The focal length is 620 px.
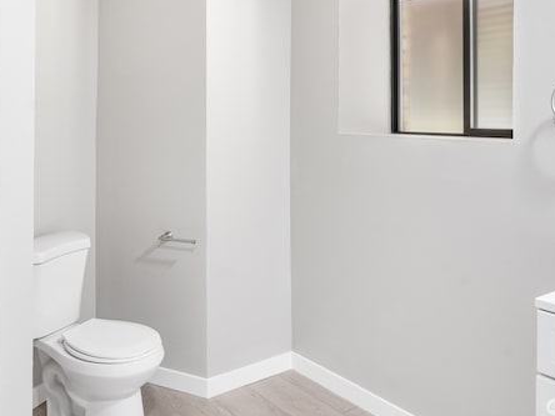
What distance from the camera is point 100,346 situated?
95.3 inches

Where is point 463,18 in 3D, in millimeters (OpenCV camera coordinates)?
(801, -823, 2727)

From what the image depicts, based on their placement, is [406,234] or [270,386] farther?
[270,386]

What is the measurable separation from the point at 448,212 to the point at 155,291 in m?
1.49

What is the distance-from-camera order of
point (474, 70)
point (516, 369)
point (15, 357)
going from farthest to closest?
point (474, 70) > point (516, 369) > point (15, 357)

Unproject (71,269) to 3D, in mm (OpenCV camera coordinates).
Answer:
(-916, 273, 2687)

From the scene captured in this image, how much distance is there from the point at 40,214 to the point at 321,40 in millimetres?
1602

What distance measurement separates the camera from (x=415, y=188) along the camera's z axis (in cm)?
262

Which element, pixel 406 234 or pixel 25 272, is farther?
pixel 406 234

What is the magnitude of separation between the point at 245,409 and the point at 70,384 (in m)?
0.84

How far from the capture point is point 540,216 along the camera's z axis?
219 cm

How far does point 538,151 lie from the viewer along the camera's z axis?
85.5 inches

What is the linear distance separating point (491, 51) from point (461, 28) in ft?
0.76

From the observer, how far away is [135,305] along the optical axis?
3173 mm

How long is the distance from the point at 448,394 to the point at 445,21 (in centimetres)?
166

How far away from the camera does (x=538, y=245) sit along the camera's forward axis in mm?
2204

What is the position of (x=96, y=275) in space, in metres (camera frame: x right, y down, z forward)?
(-0.98, 0.37, 3.30)

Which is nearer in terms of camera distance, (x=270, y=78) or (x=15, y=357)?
(x=15, y=357)

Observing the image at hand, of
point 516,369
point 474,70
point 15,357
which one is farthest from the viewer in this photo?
point 474,70

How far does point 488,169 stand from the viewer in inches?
92.0

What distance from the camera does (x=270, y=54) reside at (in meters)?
3.15

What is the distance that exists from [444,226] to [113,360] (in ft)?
4.62

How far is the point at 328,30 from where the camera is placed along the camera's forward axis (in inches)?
118
